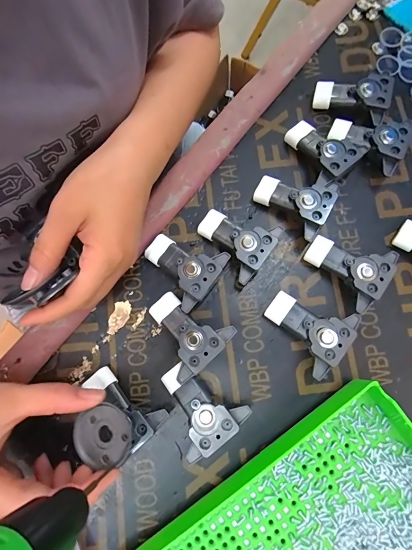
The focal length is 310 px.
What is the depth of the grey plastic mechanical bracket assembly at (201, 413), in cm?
24.0
